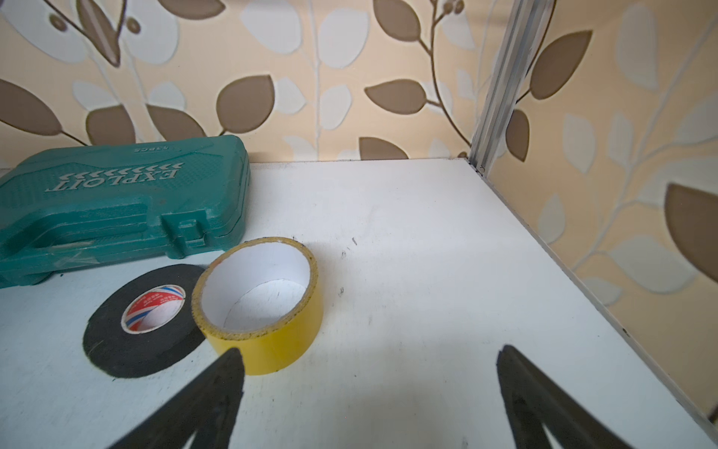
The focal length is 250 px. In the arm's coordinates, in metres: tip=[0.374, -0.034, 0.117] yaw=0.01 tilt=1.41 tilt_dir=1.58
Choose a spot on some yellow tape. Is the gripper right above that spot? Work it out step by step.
Yellow tape: pixel (270, 347)
Going straight down, the gripper lands: below the image
Error right in the image: about -0.065 m
Error up in the image: about 0.045 m
Image right, in the arm's axes = (cos(yaw), sin(yaw)) = (cos(0.01), sin(0.01)) = (1.000, 0.010)
Image up, in the arm's axes = (-sin(yaw), cos(yaw)) = (-0.010, 1.000)
Move = error right * image right + error up * image up = -0.065 * (1.000, 0.010) + 0.045 * (-0.010, 1.000) = (-0.065, 0.044) m
Goal = tip + move = (0.374, -0.034) + (-0.065, 0.044) = (0.309, 0.010) m
Length of the move = sqrt((-0.065)^2 + 0.044^2) = 0.078 m
Lined up (within 0.02 m)? 0.078 >= 0.02, so no
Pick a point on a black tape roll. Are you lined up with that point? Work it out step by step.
Black tape roll: pixel (128, 354)
Going straight down, the gripper lands: below the image
Error right in the image: about -0.172 m
Error up in the image: about 0.046 m
Image right, in the arm's axes = (cos(yaw), sin(yaw)) = (cos(0.01), sin(0.01)) = (1.000, 0.010)
Image up, in the arm's axes = (-sin(yaw), cos(yaw)) = (-0.010, 1.000)
Move = error right * image right + error up * image up = -0.172 * (1.000, 0.010) + 0.046 * (-0.010, 1.000) = (-0.172, 0.044) m
Goal = tip + move = (0.374, -0.034) + (-0.172, 0.044) = (0.202, 0.010) m
Length of the move = sqrt((-0.172)^2 + 0.044^2) = 0.178 m
Lined up (within 0.02 m)? 0.178 >= 0.02, so no
